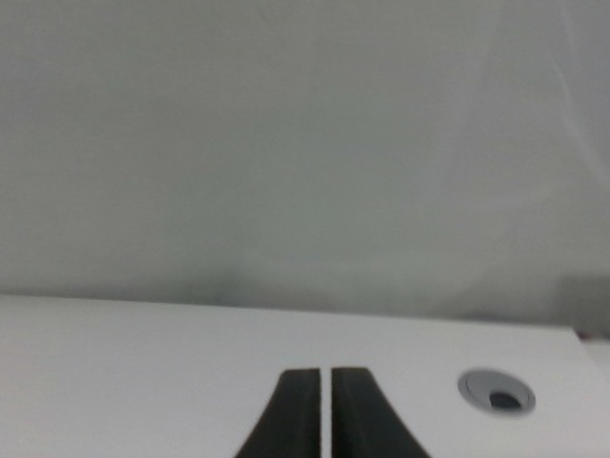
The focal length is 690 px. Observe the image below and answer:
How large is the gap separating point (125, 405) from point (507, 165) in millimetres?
375

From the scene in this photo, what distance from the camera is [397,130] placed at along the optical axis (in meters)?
0.575

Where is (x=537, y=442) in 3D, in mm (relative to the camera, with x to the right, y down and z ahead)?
(158, 145, 470)

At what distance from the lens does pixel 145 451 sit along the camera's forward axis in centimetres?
41.2

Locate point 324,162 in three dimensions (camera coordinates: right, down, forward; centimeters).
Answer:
(1.7, -5.6, 57.6)

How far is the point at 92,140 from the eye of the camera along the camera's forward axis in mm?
541

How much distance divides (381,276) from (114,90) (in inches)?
11.09

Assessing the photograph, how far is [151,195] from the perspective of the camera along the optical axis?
0.567 metres

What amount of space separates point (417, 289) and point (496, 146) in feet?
0.485

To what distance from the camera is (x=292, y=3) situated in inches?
20.46

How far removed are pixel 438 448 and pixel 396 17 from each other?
0.318m

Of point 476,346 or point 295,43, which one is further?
point 476,346

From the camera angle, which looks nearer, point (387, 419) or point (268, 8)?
point (387, 419)

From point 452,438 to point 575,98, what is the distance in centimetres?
31.2

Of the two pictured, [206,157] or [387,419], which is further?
[206,157]

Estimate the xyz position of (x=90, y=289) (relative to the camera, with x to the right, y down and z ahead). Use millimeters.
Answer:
(-186, 53, 594)

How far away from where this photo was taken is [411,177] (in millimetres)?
595

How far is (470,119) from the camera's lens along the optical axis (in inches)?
22.92

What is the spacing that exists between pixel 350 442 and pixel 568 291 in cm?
63.2

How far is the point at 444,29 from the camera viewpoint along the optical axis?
0.546 m

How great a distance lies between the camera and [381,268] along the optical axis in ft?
2.057

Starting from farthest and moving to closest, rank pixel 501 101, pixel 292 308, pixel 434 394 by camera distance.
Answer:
1. pixel 292 308
2. pixel 501 101
3. pixel 434 394

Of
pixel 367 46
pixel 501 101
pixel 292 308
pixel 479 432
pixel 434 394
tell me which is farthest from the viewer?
pixel 292 308
